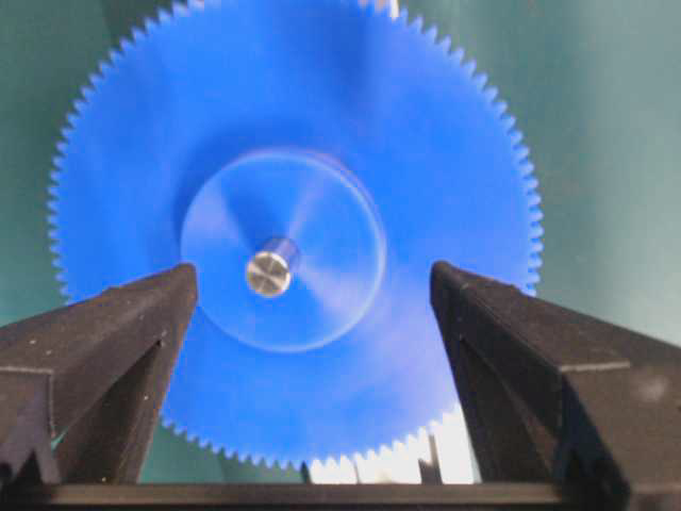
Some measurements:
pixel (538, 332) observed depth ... 109 millimeters
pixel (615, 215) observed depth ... 243 millimeters
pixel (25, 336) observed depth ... 109 millimeters
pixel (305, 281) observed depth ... 200 millimeters
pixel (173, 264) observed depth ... 210 millimeters
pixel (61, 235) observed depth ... 215 millimeters
